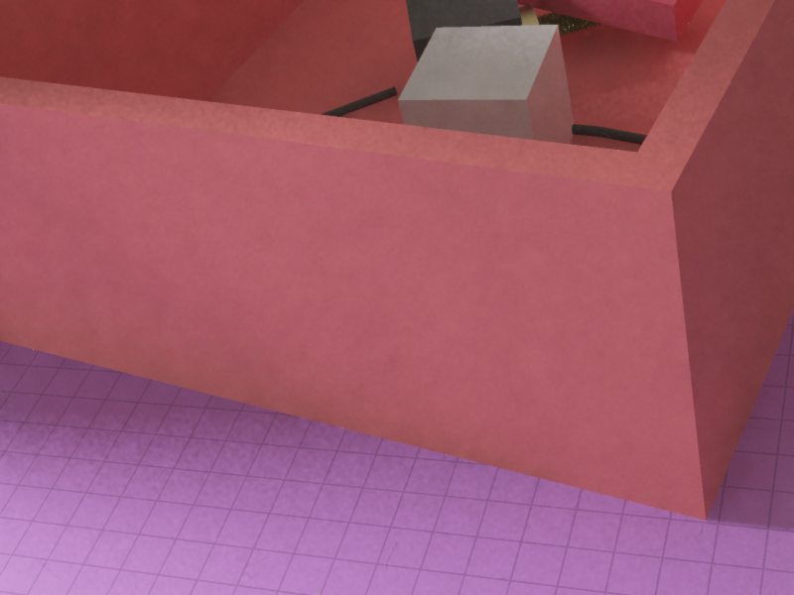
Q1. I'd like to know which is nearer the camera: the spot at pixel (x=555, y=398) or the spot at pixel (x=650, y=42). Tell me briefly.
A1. The spot at pixel (x=555, y=398), I think.

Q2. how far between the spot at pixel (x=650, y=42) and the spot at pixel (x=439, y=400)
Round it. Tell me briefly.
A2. Approximately 9 inches.

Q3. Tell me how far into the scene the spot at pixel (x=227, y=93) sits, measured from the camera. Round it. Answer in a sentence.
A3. The camera is 24 inches from the spot at pixel (x=227, y=93).

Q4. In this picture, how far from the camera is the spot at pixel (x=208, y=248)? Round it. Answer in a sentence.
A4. That's 16 inches.

